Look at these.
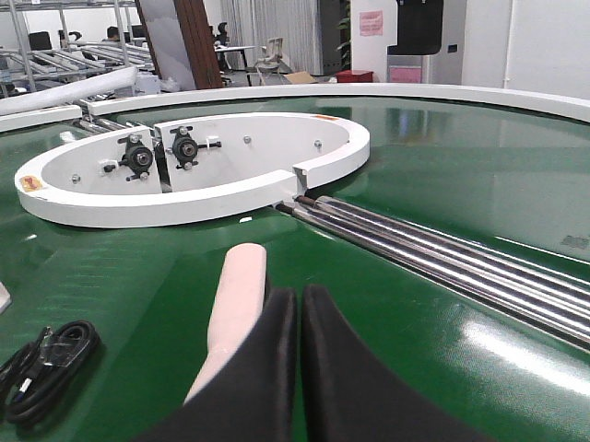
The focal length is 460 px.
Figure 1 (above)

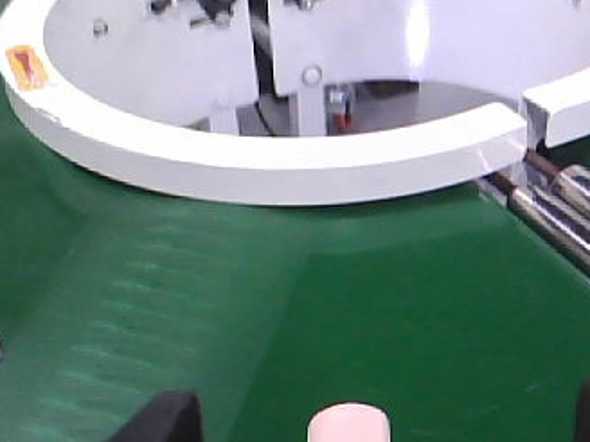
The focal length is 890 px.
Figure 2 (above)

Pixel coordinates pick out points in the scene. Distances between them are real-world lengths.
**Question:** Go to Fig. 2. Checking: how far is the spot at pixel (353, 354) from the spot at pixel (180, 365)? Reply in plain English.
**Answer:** About 100 millimeters.

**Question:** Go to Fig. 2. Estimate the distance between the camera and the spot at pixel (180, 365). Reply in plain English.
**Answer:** The spot at pixel (180, 365) sits about 524 millimeters away.

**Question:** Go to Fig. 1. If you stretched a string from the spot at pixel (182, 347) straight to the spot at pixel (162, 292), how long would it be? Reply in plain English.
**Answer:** Looks like 96 millimeters.

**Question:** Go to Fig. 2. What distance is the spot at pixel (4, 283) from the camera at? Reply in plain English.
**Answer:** Roughly 597 millimeters.

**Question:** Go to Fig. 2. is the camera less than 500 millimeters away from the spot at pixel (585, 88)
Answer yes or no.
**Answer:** No.

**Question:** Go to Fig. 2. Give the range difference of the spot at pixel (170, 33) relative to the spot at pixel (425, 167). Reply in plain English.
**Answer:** About 404 millimeters further away.

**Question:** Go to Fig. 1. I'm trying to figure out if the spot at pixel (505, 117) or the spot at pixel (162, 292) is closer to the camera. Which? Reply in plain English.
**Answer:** The spot at pixel (162, 292) sits closer.

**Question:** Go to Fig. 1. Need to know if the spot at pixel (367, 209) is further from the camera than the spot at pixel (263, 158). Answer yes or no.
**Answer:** No.

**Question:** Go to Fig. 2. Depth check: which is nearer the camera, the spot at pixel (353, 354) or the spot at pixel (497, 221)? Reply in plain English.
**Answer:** The spot at pixel (353, 354) sits closer.

